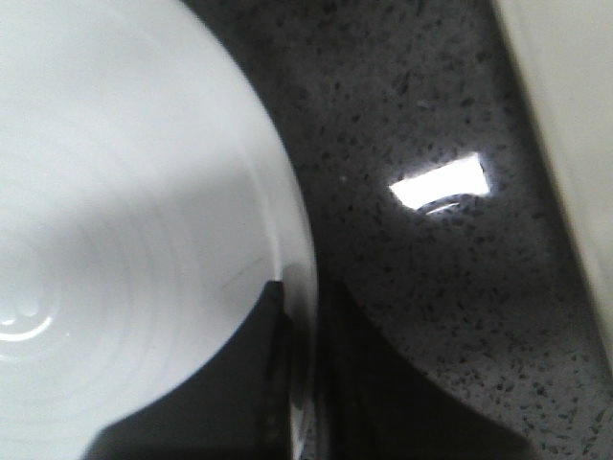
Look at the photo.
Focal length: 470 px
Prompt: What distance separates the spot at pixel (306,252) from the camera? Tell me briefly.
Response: The spot at pixel (306,252) sits about 12.4 cm away.

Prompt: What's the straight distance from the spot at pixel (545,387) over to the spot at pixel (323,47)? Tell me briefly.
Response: Straight line: 10.4 cm.

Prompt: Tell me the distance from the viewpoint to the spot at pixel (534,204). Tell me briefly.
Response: The depth is 11.5 cm.

